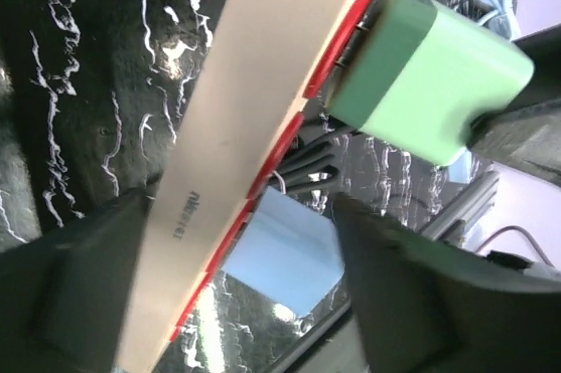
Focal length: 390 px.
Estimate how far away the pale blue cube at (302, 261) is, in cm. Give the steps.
Real span ≈ 4.5 cm
Edge pixels: (245, 229), (338, 281)
Apparent span = √((338 - 245)² + (281 - 229)²) = 107 px
Depth = focal length · real span / apparent span = 390 · 4.5 / 107 = 16.4 cm
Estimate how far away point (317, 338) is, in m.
0.43
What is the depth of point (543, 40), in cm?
12.0
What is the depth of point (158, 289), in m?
0.15
